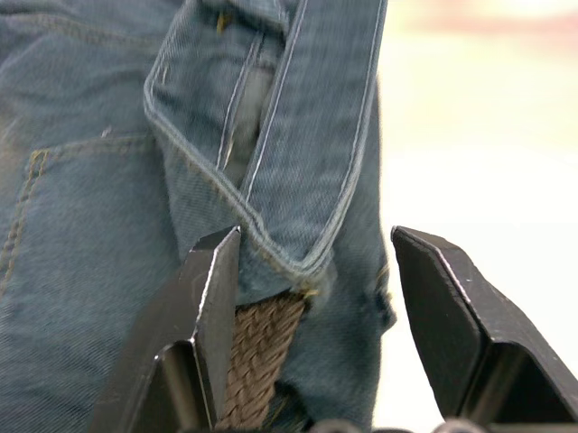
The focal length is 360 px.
Which is the more distant of the spot at pixel <93, 365> and the spot at pixel <217, 54>? the spot at pixel <217, 54>
Please estimate how far the spot at pixel <154, 90> lies from the spot at pixel <352, 188>. 9.6 cm
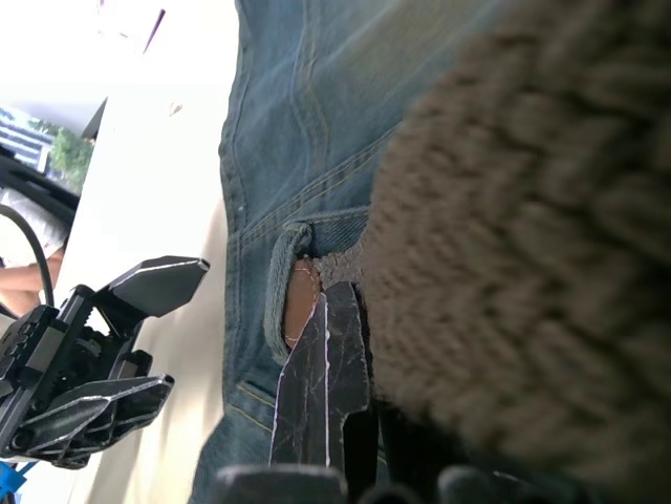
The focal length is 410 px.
Which is the more distant of the spot at pixel <458, 209> and the spot at pixel <249, 418>? the spot at pixel <249, 418>
Please estimate how far the spot at pixel <265, 188> lies from the spot at pixel <474, 294>. 16.5 cm
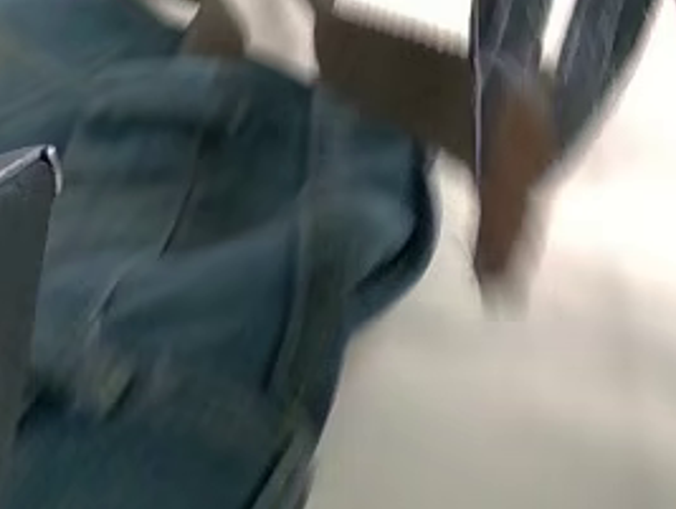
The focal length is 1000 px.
Which is the more distant of the spot at pixel <588, 3> and the spot at pixel <183, 403>? the spot at pixel <183, 403>
Please estimate how far the spot at pixel <183, 403> lies from the spot at pixel <198, 140>. 12.2 cm
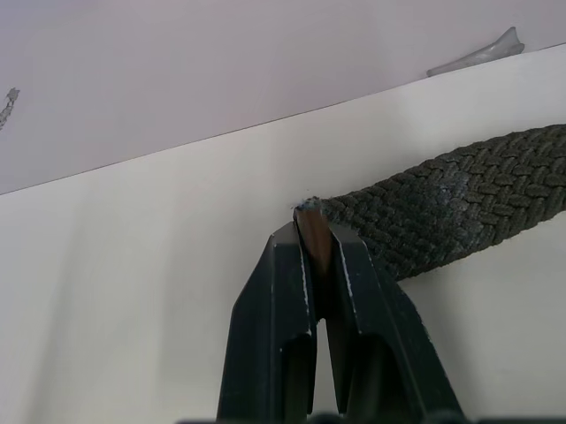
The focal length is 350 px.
Which is the more distant of the spot at pixel <551, 389> and the spot at pixel <195, 276>? the spot at pixel <195, 276>
Please estimate how far the spot at pixel <325, 244> lies from the spot at pixel <430, 216>. 5.5 cm
